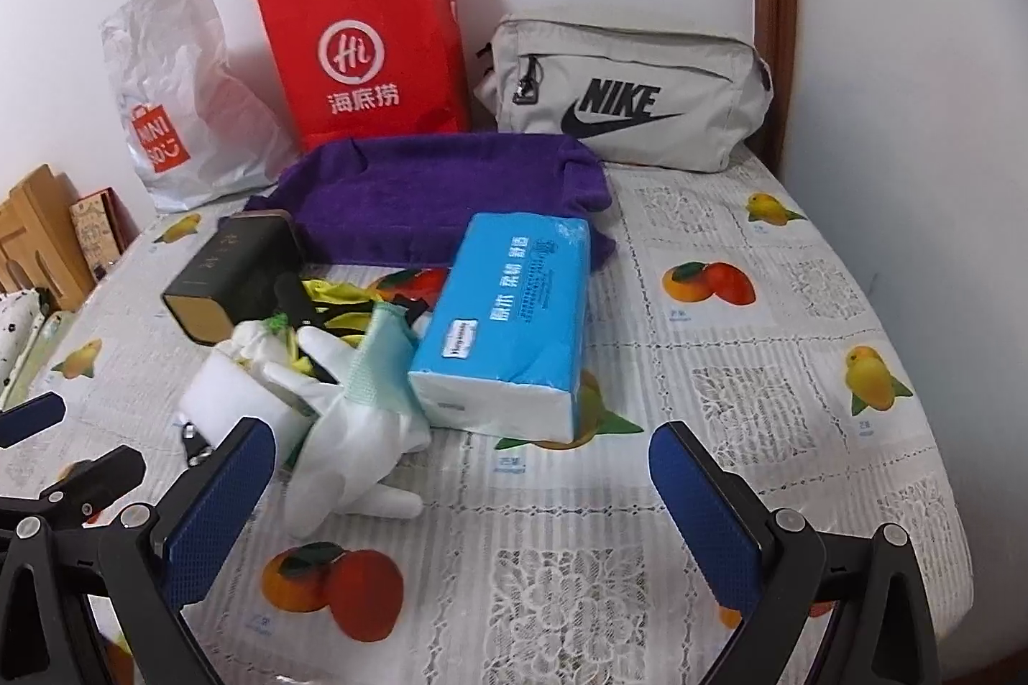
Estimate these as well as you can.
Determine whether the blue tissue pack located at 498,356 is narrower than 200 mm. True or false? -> True.
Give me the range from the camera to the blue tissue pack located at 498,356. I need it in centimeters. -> The camera is 23.0 cm from the blue tissue pack located at 498,356.
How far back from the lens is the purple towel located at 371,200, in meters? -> It's roughly 0.485 m from the lens.
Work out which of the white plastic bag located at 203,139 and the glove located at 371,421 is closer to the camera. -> It's the glove.
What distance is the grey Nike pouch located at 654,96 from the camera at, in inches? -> The depth is 17.0 in.
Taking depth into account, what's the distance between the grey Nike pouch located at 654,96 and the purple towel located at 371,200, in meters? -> Looks like 0.345 m.
